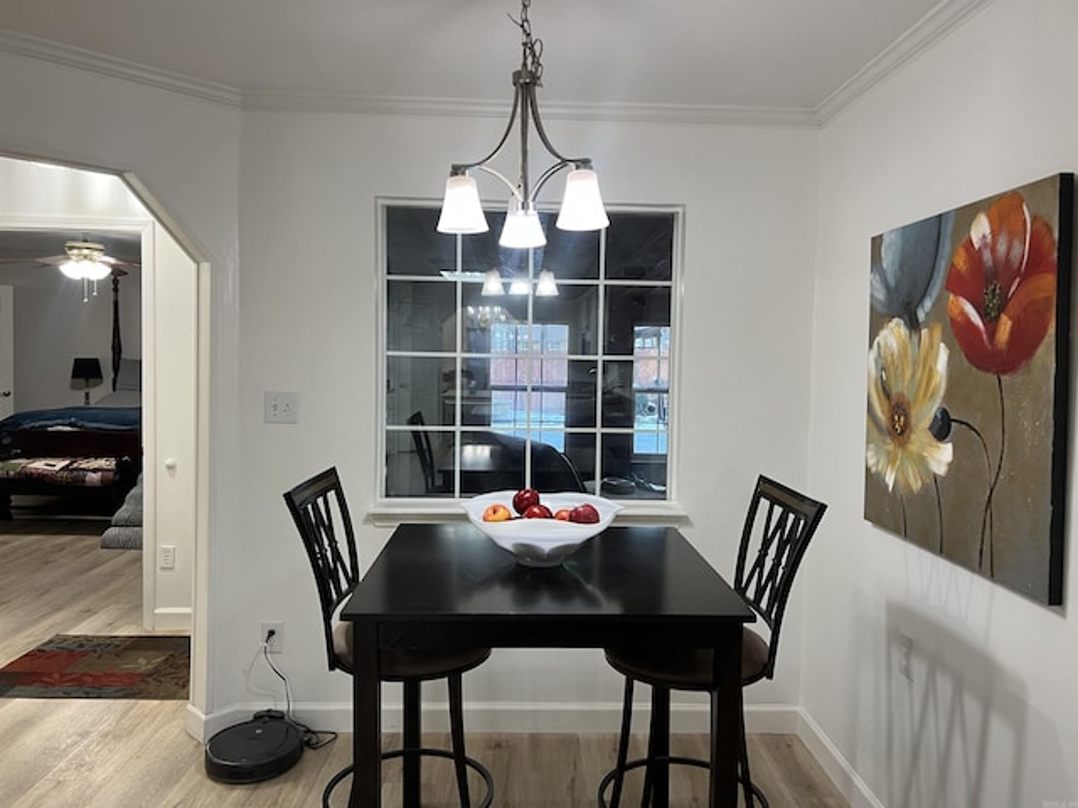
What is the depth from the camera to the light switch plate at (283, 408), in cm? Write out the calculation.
Opposite edges: (263, 408), (298, 408)
Actual size parallel to the image plane ≈ 13.5 cm
Size in pixels = 298 - 263 = 35 px
Focal length ≈ 700 px
Distance = focal length × actual size / size in pixels = 700 × 13.5 / 35 = 270.0 cm
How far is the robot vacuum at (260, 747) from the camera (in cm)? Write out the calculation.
Opposite edges: (205, 772), (302, 729)
Actual size parallel to the image plane ≈ 37.3 cm
Size in pixels = √((302 - 205)² + (772 - 729)²) = 106 px
Distance = focal length × actual size / size in pixels = 700 × 37.3 / 106 = 246.3 cm
